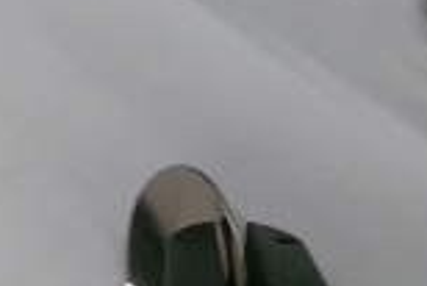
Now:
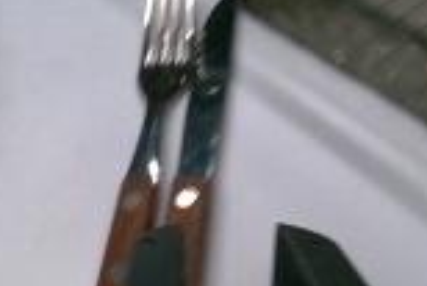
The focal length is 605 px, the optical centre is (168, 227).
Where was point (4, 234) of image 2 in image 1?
out of view
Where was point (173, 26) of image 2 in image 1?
out of view
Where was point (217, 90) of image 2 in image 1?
out of view
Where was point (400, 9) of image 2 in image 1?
out of view
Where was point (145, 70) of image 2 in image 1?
out of view
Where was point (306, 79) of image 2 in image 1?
out of view
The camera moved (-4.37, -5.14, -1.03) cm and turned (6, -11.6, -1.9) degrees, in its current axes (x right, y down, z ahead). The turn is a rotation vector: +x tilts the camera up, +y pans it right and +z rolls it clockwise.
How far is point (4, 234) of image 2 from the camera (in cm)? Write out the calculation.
Same point in image 1: out of view, so can't triangulate
Estimated depth ~ 21.2 cm
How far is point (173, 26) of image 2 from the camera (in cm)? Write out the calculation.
Same point in image 1: out of view, so can't triangulate
Estimated depth ~ 25.2 cm
